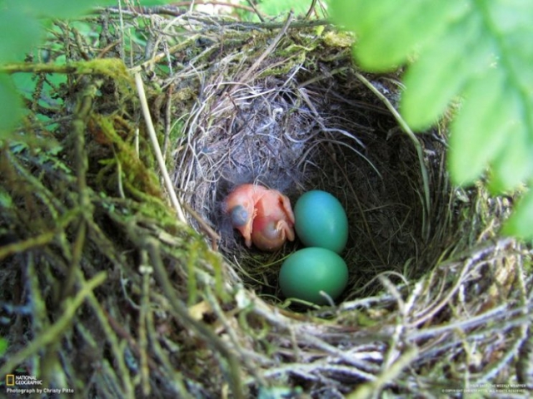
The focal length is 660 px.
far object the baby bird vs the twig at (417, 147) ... the baby bird
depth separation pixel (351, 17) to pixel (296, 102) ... 10.2 cm
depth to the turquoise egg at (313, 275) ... 21.2 cm
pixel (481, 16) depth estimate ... 14.2 cm
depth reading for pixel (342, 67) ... 22.7 cm
